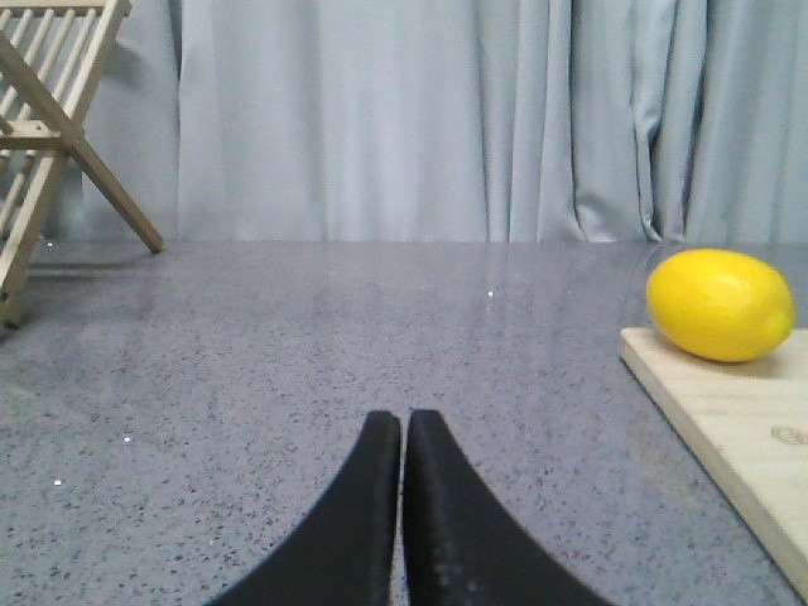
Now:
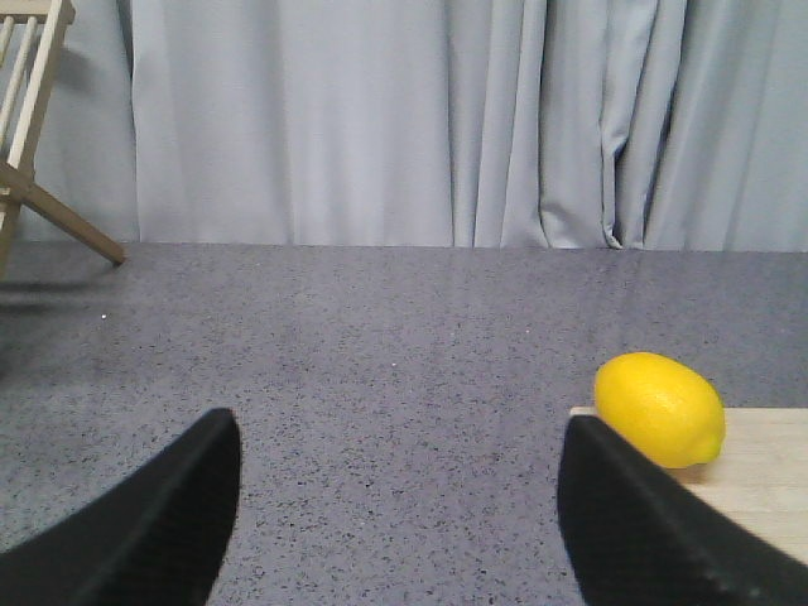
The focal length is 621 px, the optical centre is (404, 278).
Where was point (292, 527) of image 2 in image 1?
[327, 416]
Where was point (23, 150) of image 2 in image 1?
[76, 106]
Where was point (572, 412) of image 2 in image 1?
[623, 330]
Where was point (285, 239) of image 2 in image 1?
[320, 236]
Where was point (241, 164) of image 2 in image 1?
[279, 158]
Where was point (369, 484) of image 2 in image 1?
[408, 389]
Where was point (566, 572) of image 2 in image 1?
[629, 453]
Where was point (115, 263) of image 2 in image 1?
[153, 250]
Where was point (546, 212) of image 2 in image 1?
[581, 206]
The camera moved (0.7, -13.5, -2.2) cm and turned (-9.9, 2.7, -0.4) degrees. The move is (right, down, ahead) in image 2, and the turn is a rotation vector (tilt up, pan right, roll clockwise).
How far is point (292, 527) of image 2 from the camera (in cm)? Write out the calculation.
Match in image 1: (327, 416)
Lens distortion: small
With the camera's turn undone = (327, 416) rotated by (9.9, -2.7, 0.4) degrees = (299, 306)
Parallax in y = 306 - 527 = -221 px
Pixels from centre = 306 - 278 = 28 px
Depth = (focal length · move down - pixels from centre · move ahead) / parallax = (621 · (-13.5) - 28 · (-2.2)) / (-221) = (-8383.5 - (-61.6)) / (-221) = -8321.9 / (-221) = 37.7 cm
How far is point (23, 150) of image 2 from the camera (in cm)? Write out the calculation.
Match in image 1: (76, 106)
Lens distortion: small
With the camera's turn undone = (76, 106) rotated by (9.9, -2.7, 0.4) degrees = (15, -26)
Parallax in y = -26 - 150 = -176 px
Pixels from centre = -26 - 278 = -304 px
Depth = (focal length · move down - pixels from centre · move ahead) / parallax = (621 · (-13.5) - (-304) · (-2.2)) / (-176) = (-8383.5 - 668.8) / (-176) = -9052.3 / (-176) = 51.4 cm
